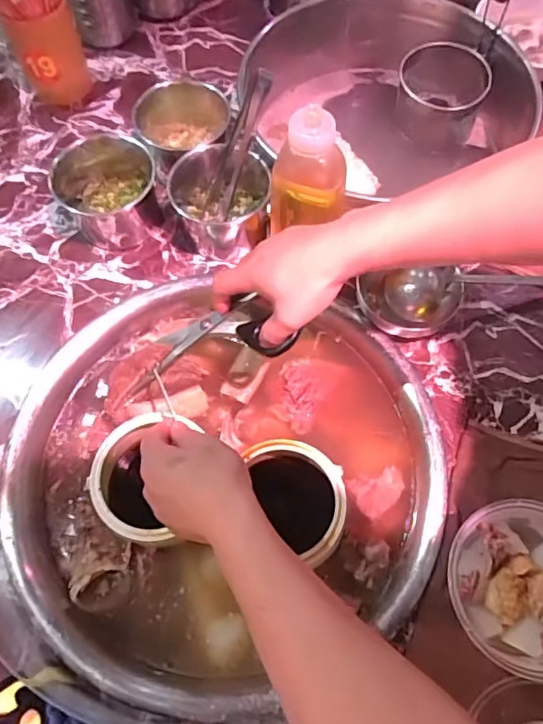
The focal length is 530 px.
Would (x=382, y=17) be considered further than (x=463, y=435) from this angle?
Yes

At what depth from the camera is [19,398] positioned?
58.6 centimetres

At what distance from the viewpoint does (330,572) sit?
0.522 metres

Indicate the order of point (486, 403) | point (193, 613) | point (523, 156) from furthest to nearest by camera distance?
point (486, 403), point (193, 613), point (523, 156)

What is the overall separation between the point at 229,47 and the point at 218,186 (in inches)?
12.03

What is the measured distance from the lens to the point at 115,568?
1.713 feet

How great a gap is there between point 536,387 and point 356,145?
0.403 metres

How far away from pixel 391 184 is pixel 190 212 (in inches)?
10.73

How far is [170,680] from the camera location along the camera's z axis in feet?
1.587

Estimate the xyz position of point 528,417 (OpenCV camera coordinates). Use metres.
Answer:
(0.276, 0.059, 0.565)

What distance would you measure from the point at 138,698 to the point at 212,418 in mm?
267

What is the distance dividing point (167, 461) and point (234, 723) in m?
0.236

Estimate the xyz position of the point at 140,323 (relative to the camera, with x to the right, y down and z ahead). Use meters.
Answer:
(-0.154, -0.045, 0.633)

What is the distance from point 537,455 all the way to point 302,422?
0.245 meters

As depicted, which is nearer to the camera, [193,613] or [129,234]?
[193,613]

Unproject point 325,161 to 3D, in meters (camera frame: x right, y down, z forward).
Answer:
(0.050, -0.184, 0.490)

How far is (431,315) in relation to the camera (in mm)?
570

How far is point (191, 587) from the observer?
521mm

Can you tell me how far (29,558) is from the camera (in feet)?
1.672

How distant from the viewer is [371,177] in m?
0.721

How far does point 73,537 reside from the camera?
1.771 ft

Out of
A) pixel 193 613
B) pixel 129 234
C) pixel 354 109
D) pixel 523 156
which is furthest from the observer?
pixel 354 109

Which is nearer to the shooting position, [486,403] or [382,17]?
[486,403]
